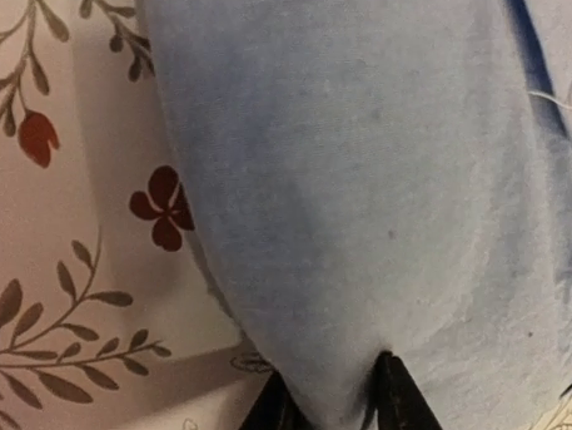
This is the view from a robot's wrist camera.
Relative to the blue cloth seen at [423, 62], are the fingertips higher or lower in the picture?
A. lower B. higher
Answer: A.
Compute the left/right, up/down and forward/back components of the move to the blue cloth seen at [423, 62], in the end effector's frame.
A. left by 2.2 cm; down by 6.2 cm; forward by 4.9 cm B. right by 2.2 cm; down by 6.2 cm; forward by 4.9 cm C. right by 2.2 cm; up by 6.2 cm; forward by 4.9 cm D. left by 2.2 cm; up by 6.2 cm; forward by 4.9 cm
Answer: C.
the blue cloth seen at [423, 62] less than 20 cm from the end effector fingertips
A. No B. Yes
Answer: B.
